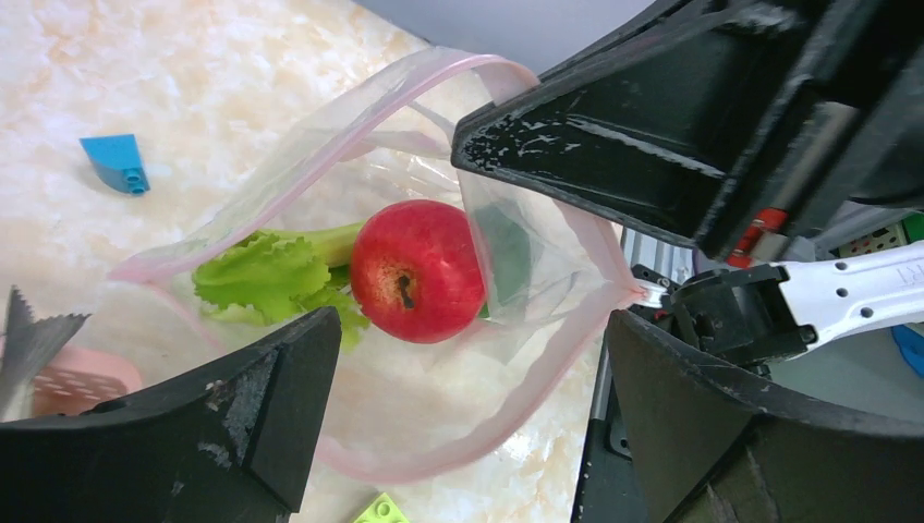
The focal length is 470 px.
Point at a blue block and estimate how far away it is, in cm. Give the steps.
Position in the image: (113, 153)
Edge pixels: (106, 136), (123, 192)
Apparent size = sqrt((123 - 106)**2 + (192 - 136)**2) = 59 px
Physical size ~ 4.0 cm
Distance = focal length * physical size / apparent size = 470 * 4.0 / 59 = 31.9 cm
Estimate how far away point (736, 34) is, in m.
0.119
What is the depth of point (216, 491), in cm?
7.9
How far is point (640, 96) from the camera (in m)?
0.133
